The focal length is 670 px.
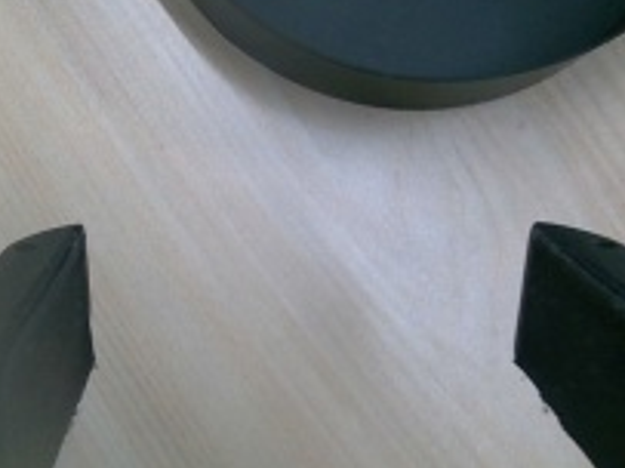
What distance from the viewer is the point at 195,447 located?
0.173m

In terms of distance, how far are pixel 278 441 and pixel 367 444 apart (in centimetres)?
2.3

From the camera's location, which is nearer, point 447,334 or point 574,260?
point 574,260

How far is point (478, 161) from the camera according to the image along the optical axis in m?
0.186

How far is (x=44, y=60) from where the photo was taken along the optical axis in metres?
0.174

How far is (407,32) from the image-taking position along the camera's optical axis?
0.606 ft

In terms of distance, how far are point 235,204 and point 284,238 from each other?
16mm

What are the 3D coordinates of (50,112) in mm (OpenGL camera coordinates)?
(-70, 33, -174)

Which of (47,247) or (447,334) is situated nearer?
(47,247)

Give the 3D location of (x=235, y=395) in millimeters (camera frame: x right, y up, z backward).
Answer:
(-20, -42, -175)

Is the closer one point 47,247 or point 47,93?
point 47,247

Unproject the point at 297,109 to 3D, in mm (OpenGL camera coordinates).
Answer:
(-5, 34, -181)

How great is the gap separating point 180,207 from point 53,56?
0.176ft

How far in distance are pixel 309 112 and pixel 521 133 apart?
5.8 centimetres

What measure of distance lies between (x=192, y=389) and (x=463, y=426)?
0.235 feet

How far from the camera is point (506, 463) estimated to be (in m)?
0.181

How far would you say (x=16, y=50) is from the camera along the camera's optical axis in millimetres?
174

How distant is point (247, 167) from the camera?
0.179 meters

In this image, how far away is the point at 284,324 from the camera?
177mm

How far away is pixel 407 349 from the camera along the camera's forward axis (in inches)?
7.11

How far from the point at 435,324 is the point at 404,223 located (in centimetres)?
2.8
